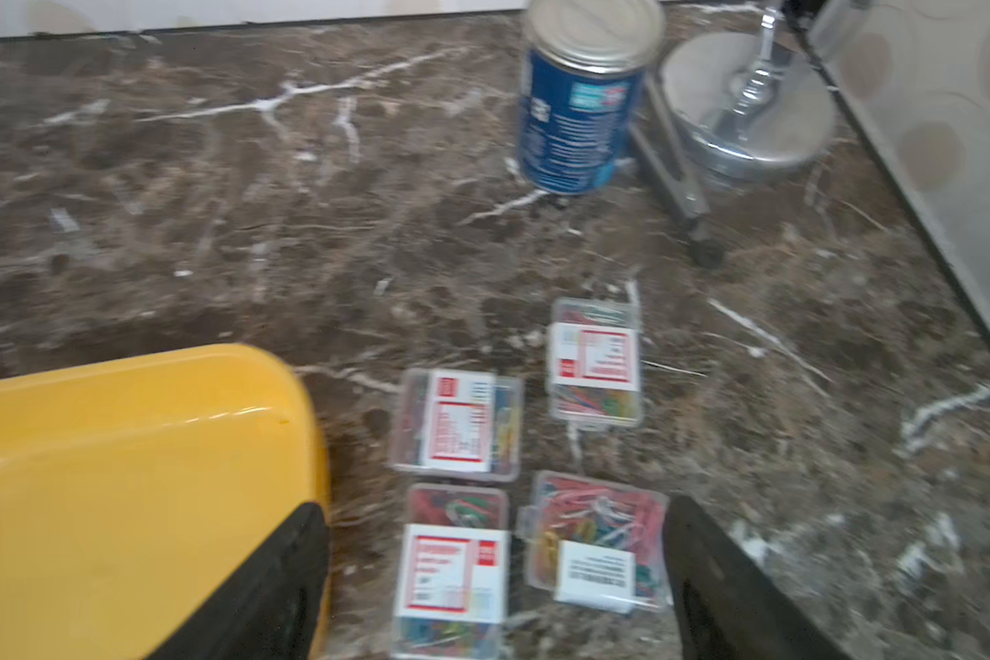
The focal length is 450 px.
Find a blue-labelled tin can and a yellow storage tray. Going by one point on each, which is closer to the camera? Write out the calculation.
Blue-labelled tin can: pixel (593, 17), depth ≈ 27.0 cm
Yellow storage tray: pixel (67, 499), depth ≈ 24.0 cm
Comparison: 24.0 < 27.0
Closer to the camera: yellow storage tray
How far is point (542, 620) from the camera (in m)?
0.230
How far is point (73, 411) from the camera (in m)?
0.239
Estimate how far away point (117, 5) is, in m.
0.426
